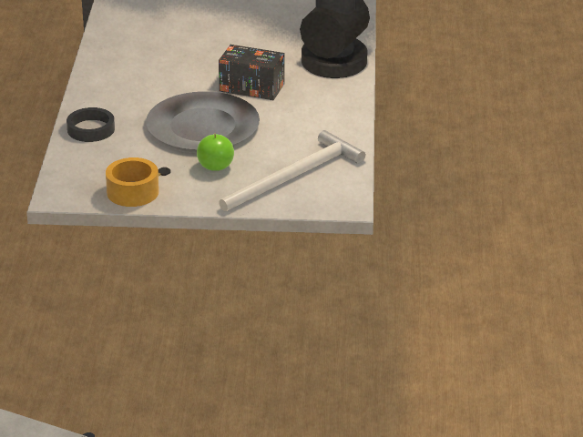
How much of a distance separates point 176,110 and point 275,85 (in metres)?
0.217

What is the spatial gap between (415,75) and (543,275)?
1120mm

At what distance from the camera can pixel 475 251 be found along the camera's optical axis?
15.103 feet

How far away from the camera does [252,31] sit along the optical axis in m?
3.804

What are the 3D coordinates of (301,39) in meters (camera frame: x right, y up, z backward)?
(0.022, 0.384, -3.619)

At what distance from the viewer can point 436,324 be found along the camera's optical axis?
4335 mm

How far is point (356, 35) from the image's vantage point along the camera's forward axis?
362.3cm

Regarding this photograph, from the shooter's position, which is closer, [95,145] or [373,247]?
[95,145]

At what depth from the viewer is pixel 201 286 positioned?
4.467 m

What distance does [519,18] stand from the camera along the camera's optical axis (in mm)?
5737

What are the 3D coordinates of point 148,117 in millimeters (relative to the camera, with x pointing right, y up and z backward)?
(-294, 206, -3459)

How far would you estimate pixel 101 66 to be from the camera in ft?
12.024

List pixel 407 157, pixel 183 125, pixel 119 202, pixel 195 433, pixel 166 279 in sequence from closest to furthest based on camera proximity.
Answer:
pixel 119 202 → pixel 183 125 → pixel 195 433 → pixel 166 279 → pixel 407 157

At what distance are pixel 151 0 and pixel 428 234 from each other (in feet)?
3.816

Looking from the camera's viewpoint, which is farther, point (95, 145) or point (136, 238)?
point (136, 238)

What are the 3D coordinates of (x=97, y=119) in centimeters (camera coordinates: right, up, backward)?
(-40.1, 20.4, -347.8)

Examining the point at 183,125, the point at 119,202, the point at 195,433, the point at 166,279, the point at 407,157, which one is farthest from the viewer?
the point at 407,157

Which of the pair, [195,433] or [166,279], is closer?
[195,433]

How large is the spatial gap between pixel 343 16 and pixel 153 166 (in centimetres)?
59.4

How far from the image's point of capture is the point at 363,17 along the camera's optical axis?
3.629 metres

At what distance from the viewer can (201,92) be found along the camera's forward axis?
354.7cm

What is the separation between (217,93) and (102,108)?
0.247 m

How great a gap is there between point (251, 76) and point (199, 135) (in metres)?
0.197
